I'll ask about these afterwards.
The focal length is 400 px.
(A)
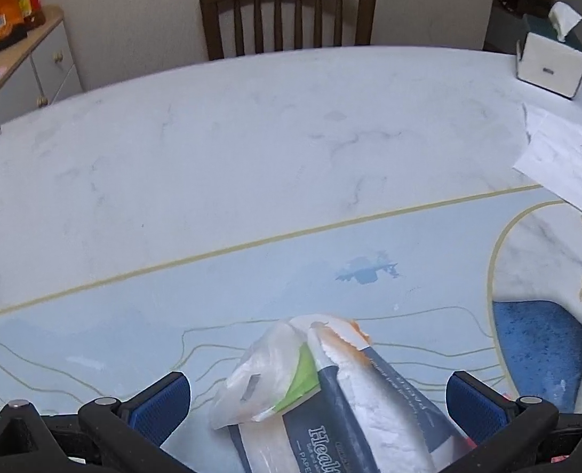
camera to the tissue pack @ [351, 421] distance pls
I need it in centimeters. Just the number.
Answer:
12.0
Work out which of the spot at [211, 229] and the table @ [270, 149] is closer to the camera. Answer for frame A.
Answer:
spot at [211, 229]
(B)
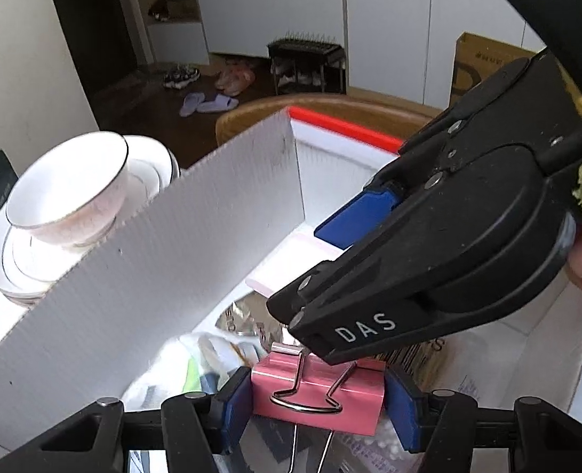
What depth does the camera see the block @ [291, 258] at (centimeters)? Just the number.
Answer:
31.0
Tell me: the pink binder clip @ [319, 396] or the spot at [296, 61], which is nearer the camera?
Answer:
pink binder clip @ [319, 396]
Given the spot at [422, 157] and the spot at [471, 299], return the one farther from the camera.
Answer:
spot at [422, 157]
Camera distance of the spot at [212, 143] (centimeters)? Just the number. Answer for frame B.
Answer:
187.0
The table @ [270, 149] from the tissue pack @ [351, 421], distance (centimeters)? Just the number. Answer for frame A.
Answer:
23.8
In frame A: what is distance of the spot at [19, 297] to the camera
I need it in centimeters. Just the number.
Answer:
22.3
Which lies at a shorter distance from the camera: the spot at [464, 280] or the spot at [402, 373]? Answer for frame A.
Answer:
spot at [402, 373]
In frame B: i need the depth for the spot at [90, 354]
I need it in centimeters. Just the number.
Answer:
20.3
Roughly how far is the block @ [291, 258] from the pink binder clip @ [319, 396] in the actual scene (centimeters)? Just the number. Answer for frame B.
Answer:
18.4
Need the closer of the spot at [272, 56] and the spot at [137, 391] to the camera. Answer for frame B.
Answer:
spot at [137, 391]
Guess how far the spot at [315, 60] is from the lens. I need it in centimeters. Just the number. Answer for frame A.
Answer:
44.5
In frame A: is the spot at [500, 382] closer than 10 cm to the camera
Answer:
no
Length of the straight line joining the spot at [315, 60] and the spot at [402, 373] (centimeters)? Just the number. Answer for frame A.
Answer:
38.2
